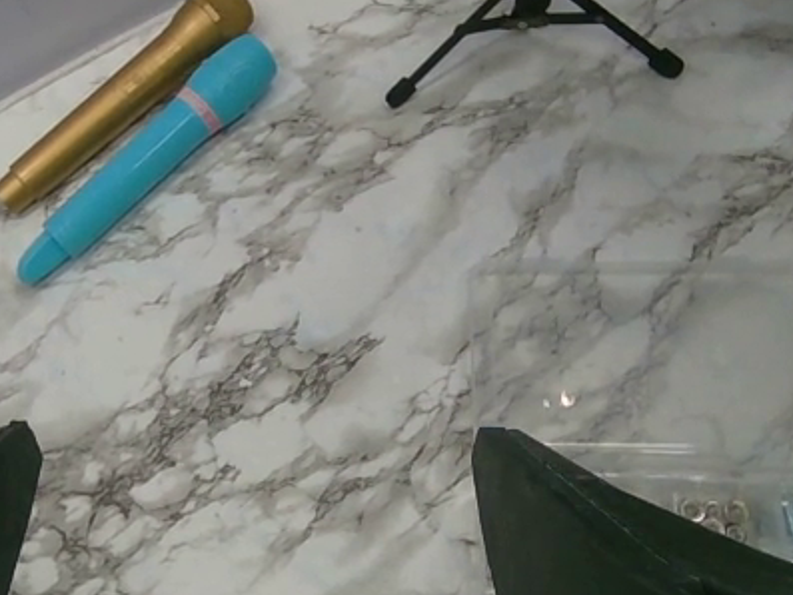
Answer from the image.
1. What left-right shift would put the TCP in line with the blue microphone? Use metres. Use signs: + is left.
0.090
2. Quick one: depth of the blue microphone? Use metres.
0.542
